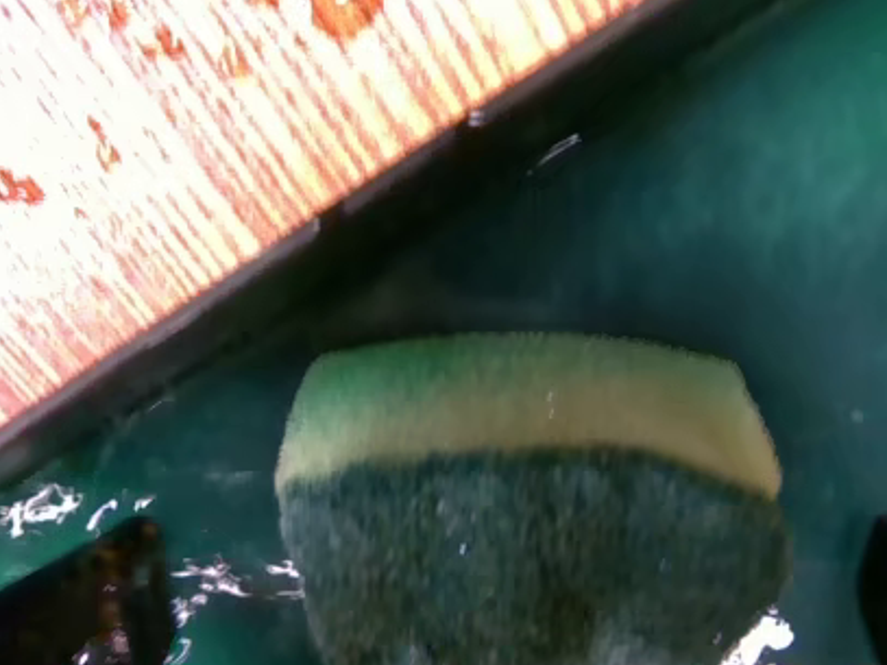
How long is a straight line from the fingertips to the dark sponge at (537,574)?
2 cm
